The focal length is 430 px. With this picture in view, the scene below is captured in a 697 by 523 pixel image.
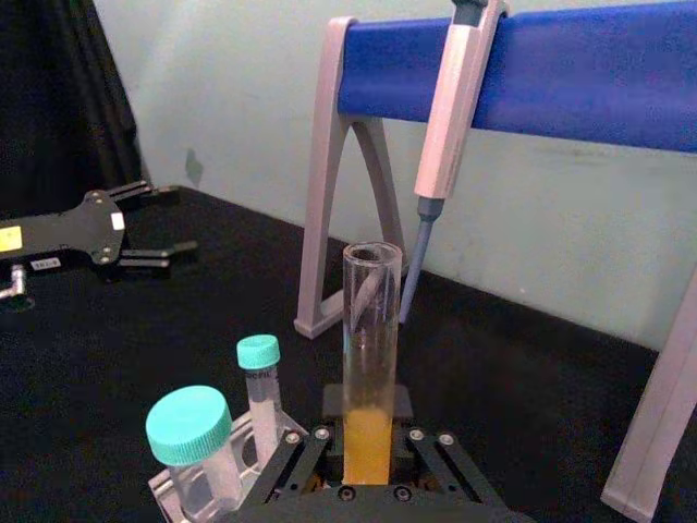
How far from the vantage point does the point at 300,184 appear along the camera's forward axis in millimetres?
622

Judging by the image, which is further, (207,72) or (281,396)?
(207,72)

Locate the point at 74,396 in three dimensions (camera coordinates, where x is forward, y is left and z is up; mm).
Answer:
(361, 230, -114)

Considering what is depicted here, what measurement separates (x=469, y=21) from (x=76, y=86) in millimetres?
848

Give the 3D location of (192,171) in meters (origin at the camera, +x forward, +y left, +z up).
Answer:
(0.816, 0.293, 0.172)

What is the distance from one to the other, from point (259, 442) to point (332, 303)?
0.226 metres

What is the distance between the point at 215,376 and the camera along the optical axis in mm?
374

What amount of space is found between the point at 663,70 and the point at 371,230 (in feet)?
1.237

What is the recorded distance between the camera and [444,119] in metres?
0.258

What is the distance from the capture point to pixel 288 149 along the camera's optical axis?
60.9 cm

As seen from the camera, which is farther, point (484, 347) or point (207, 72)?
point (207, 72)

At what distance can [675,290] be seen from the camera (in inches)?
13.80

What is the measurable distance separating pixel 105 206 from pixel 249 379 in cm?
23.5

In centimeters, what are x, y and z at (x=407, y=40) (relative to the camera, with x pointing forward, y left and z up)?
(30.0, -4.4, 15.5)

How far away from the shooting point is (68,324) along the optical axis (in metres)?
0.455

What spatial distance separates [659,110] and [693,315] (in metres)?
0.104

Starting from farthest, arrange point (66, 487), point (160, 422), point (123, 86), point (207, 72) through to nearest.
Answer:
point (123, 86) > point (207, 72) > point (66, 487) > point (160, 422)

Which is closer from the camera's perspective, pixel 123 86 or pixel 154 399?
pixel 154 399

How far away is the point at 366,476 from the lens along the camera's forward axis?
13.9 cm

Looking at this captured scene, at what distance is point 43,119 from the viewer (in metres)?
0.806

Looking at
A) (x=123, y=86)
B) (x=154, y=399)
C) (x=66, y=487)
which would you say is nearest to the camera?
(x=66, y=487)

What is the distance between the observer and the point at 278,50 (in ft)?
1.783

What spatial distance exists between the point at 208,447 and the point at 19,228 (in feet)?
0.877
